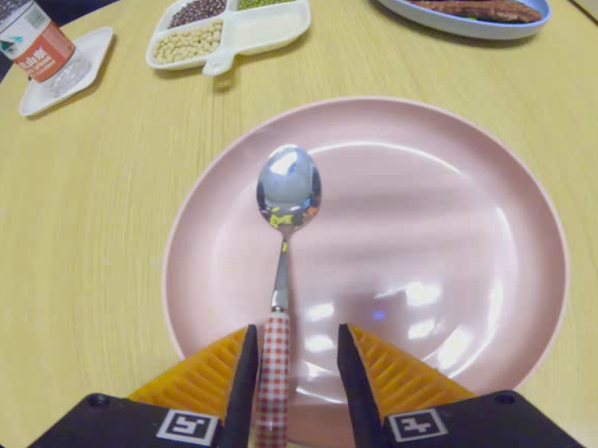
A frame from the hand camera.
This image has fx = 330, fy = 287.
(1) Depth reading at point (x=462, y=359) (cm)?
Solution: ~14.5 cm
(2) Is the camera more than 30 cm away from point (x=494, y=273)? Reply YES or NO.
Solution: NO
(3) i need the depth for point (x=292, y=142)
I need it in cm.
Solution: ~19.2 cm
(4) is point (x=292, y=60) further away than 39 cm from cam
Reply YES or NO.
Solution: NO
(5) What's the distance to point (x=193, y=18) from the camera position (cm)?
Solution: ~26.2 cm
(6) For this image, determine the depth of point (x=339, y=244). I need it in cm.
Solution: ~17.9 cm
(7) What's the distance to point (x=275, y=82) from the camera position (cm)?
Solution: ~23.4 cm
